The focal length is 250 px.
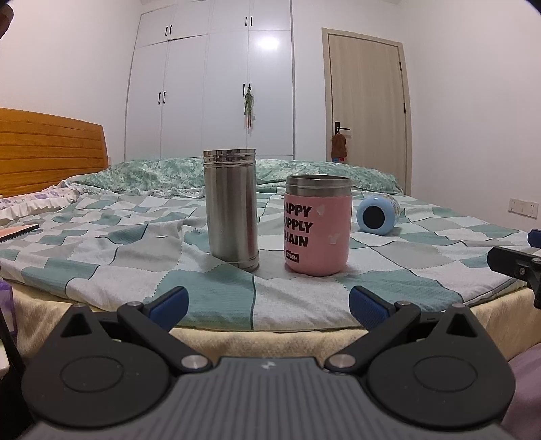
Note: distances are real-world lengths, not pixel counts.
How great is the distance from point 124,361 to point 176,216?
587 mm

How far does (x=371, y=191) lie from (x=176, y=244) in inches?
38.58

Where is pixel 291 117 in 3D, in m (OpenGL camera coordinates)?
(0.186, 0.985, -2.142)

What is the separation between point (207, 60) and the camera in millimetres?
2017

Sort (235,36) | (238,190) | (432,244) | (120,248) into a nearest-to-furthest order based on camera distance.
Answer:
1. (238,190)
2. (120,248)
3. (432,244)
4. (235,36)

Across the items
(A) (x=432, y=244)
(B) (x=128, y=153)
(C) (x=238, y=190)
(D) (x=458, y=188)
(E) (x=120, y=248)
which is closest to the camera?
(C) (x=238, y=190)

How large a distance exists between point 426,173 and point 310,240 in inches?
91.00

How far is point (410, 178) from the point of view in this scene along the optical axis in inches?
88.42

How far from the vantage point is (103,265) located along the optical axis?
263 mm

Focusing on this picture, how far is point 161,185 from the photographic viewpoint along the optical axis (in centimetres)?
110.4

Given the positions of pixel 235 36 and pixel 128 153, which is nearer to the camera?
pixel 235 36

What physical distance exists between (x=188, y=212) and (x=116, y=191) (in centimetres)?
68.3

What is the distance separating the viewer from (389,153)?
2199 mm

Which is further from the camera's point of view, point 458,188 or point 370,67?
point 370,67

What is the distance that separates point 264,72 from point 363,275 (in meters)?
2.330

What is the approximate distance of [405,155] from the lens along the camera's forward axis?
7.219 ft

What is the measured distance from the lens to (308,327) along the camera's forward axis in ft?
0.590

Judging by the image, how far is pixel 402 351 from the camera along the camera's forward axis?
5.8 cm

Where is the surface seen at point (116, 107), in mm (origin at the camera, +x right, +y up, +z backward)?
(-1512, 1163, -1943)

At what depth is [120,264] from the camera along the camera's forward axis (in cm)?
28.0

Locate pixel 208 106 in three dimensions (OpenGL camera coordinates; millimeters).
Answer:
(-581, 1116, -2119)

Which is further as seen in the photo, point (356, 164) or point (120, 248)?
point (356, 164)

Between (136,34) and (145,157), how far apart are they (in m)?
1.527
